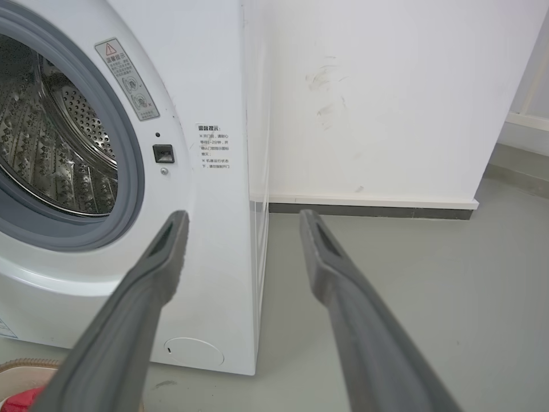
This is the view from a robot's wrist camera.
Need depth of the spot at pixel 27,378 from the camera.
41.7 centimetres

From the camera, how far is the spot at pixel 474,153?
88.8 centimetres

Let me know the depth of the spot at pixel 29,222.
40.6 centimetres

Quick one: depth of the spot at pixel 378,352?
6.7 centimetres

Estimate how far from the lens the spot at pixel 464,349 is.
63.4 centimetres

Camera-to-spot at pixel 534,125 range?
120.3 centimetres

How far off is the spot at pixel 146,232 from whoever took this picture?
37.8 centimetres

